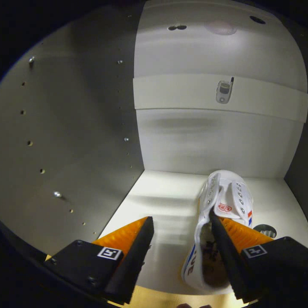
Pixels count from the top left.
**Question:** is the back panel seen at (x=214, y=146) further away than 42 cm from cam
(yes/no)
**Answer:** No

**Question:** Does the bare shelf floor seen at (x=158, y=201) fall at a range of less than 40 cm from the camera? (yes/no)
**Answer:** Yes

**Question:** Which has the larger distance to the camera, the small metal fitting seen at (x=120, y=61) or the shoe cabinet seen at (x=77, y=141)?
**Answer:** small metal fitting

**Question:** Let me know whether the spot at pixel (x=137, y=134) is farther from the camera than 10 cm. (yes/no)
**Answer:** Yes

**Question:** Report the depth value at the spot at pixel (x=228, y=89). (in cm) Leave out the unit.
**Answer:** 18.2

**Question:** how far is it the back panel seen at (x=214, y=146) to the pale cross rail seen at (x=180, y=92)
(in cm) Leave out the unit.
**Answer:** 12.8

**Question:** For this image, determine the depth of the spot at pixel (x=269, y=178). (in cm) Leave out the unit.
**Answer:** 23.3

